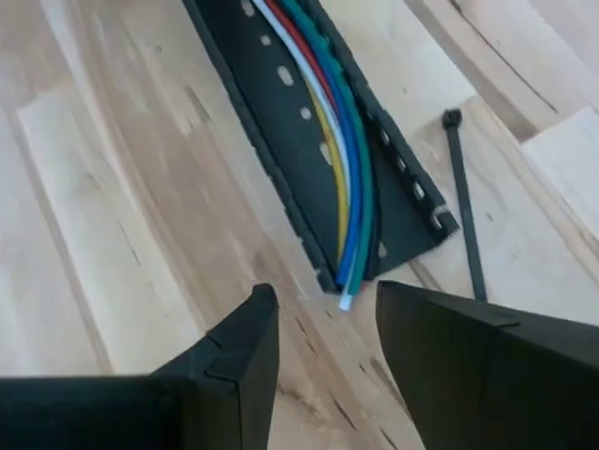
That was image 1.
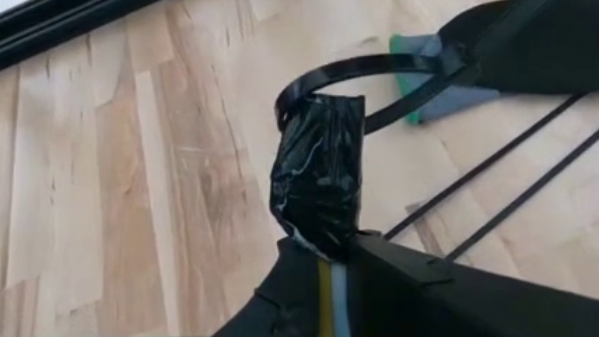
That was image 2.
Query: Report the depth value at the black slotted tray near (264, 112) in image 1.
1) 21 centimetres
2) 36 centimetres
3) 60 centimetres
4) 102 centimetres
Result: 1
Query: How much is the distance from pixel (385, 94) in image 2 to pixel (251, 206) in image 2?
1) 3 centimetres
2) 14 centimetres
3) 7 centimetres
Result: 2
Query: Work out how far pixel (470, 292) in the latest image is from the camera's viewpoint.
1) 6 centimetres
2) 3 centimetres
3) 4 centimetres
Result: 1
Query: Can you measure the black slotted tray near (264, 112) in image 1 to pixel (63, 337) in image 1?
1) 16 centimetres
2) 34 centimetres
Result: 1
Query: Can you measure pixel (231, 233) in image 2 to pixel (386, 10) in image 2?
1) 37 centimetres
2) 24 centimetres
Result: 2
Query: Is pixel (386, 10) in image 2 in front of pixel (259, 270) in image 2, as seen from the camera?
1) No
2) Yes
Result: 1
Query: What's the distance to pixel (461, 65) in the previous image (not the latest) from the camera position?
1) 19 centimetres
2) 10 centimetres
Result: 1
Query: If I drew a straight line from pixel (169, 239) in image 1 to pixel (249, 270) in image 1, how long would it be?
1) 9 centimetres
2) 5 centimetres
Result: 2
